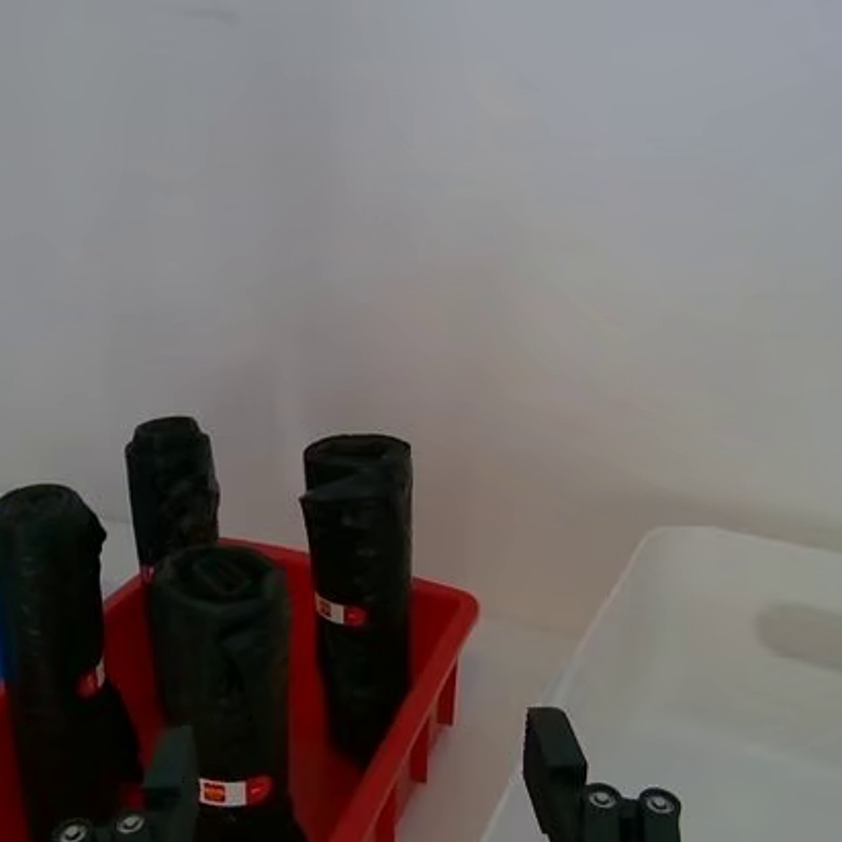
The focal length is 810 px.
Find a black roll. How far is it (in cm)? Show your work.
Pixel: (356, 505)
Edge pixels: (316, 599), (410, 600)
Size in pixels = sqrt((410 - 316)^2 + (600 - 599)^2) = 94 px
Physical size: about 4.3 cm
Depth = focal length * physical size / size in pixels = 810 * 4.3 / 94 = 37.1 cm
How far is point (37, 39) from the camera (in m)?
0.514
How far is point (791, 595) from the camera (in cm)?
37.9
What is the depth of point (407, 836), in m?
0.365
